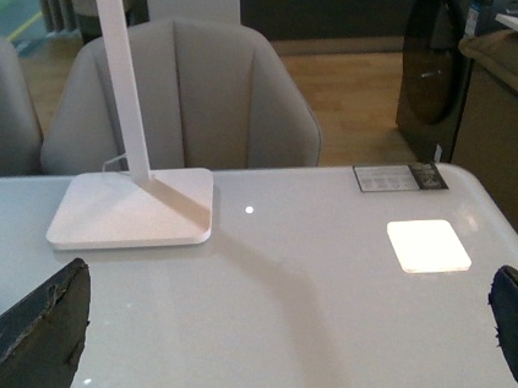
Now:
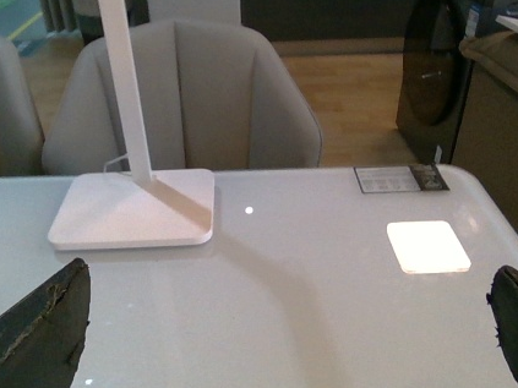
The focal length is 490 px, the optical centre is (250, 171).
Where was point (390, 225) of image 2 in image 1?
[389, 224]
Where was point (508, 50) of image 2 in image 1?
[508, 49]
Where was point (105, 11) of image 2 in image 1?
[104, 11]
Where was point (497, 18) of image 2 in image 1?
[497, 17]
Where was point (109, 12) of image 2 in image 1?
[107, 12]
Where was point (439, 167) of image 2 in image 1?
[438, 165]
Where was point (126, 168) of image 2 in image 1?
[125, 167]
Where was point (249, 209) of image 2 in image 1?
[248, 209]
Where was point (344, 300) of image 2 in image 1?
[343, 299]
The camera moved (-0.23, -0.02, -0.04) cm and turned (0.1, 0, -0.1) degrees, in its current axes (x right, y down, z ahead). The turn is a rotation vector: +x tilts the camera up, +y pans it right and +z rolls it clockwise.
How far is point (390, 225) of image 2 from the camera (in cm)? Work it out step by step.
Match in image 1: (389, 224)
Lens distortion: small
With the camera's turn undone = (389, 224) rotated by (-0.1, 0, 0.1) degrees = (389, 225)
Disparity in x = 389 - 390 = -1 px, too small to triangulate
Depth ≈ 68.7 cm
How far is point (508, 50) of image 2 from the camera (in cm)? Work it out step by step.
Match in image 1: (508, 49)
Lens distortion: small
With the camera's turn undone = (508, 49) rotated by (-0.1, 0, 0.1) degrees = (508, 50)
Disparity in x = 508 - 508 = 0 px, too small to triangulate
Depth ≈ 147.8 cm
